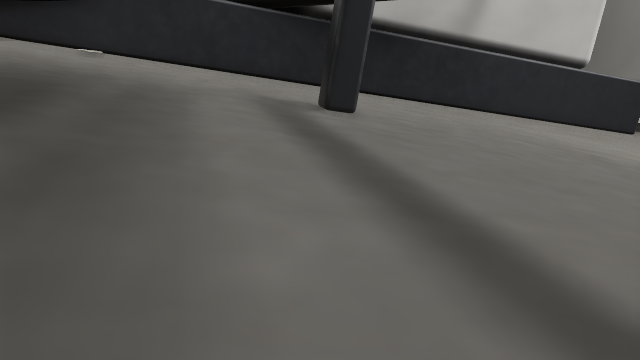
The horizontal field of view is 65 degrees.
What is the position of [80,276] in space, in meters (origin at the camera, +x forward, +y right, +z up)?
(0.136, -0.064, -0.026)

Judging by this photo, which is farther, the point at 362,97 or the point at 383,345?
the point at 362,97

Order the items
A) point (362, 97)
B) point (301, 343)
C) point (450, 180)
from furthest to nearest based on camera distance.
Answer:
point (362, 97), point (450, 180), point (301, 343)

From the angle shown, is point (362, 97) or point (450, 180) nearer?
point (450, 180)

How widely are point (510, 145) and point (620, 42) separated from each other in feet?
6.531

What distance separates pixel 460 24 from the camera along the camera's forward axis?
1.520 metres

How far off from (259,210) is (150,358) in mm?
115

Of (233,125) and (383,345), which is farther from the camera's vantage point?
(233,125)

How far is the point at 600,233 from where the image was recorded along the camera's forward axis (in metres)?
0.280

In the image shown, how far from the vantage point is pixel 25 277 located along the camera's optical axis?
131mm

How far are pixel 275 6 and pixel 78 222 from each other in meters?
1.249

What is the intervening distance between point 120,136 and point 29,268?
7.83 inches

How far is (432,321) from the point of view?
0.473ft

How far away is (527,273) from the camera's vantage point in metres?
0.197

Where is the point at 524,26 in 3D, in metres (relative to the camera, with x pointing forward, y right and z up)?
(1.575, 0.637, 0.478)

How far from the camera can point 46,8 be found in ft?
3.929

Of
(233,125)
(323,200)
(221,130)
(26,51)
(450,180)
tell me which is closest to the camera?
(323,200)

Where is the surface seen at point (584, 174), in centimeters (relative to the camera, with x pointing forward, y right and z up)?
(51.3, 26.8, 0.6)

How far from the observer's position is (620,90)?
5.466 ft

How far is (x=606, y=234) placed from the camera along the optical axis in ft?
0.918

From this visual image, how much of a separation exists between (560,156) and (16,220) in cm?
63.1

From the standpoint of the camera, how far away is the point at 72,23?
4.000 feet

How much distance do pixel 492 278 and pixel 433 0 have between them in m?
1.437
